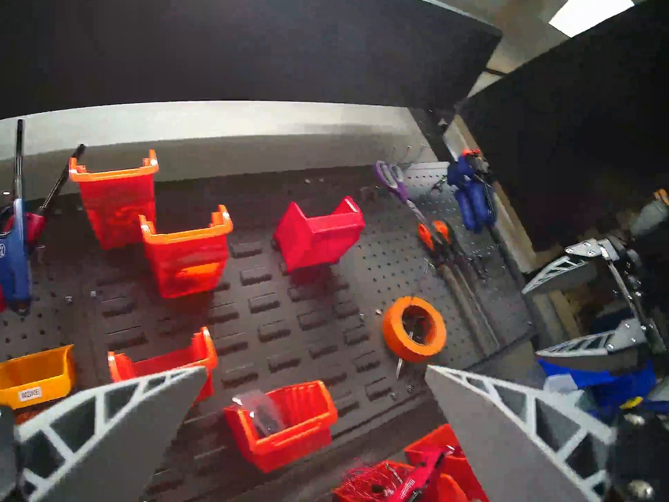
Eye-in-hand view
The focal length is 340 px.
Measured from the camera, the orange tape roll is twenty-three inches away.
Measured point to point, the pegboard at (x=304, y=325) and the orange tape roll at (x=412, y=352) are eight inches apart.
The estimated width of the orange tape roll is five inches.
